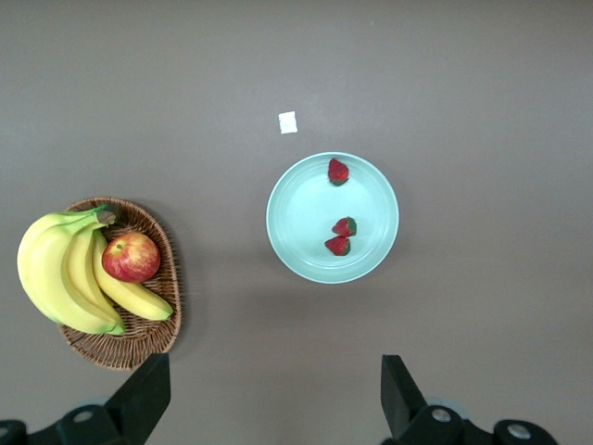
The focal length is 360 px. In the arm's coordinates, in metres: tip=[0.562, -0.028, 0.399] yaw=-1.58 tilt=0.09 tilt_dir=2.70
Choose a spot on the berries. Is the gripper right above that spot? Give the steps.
Berries: at (337, 170)
Spot straight below the gripper: (302, 222)
Offset right in the image ≈ 0.054 m
Offset up in the image ≈ 0.080 m
Image right, in the arm's axes = (cos(yaw), sin(yaw)) = (cos(-1.58), sin(-1.58)) = (-0.009, -1.000)
Image up, in the arm's axes = (-sin(yaw), cos(yaw)) = (1.000, -0.009)
Move = offset right × image right + offset up × image up = 0.054 × (-0.009, -1.000) + 0.080 × (1.000, -0.009) = (0.080, -0.055) m
New position = tip + move = (0.562, -0.028) + (0.080, -0.055) = (0.642, -0.083) m
Distance to move = √(0.080² + (-0.055)²) = 0.097 m
Lined up (within 0.02 m)? 0.097 ≥ 0.02, so no
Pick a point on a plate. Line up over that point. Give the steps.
Plate: at (306, 214)
Spot straight below the gripper: (302, 222)
Offset right in the image ≈ 0.006 m
Offset up in the image ≈ 0.012 m
Image right, in the arm's axes = (cos(yaw), sin(yaw)) = (cos(-1.58), sin(-1.58)) = (-0.009, -1.000)
Image up, in the arm's axes = (-sin(yaw), cos(yaw)) = (1.000, -0.009)
Move = offset right × image right + offset up × image up = 0.006 × (-0.009, -1.000) + 0.012 × (1.000, -0.009) = (0.012, -0.006) m
New position = tip + move = (0.562, -0.028) + (0.012, -0.006) = (0.574, -0.034) m
Distance to move = √(0.012² + (-0.006)²) = 0.013 m
Lined up before moving (within 0.02 m)? 0.013 < 0.02, so yes
